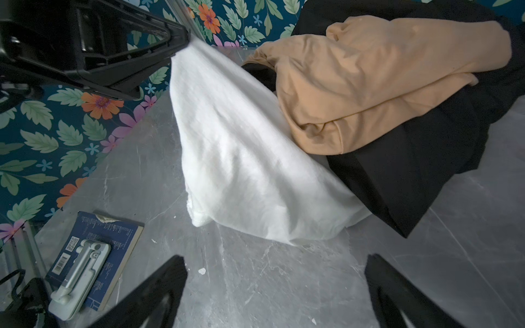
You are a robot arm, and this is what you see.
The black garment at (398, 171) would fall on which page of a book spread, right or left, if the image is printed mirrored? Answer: Left
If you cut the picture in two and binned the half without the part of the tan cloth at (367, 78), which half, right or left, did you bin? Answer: Left
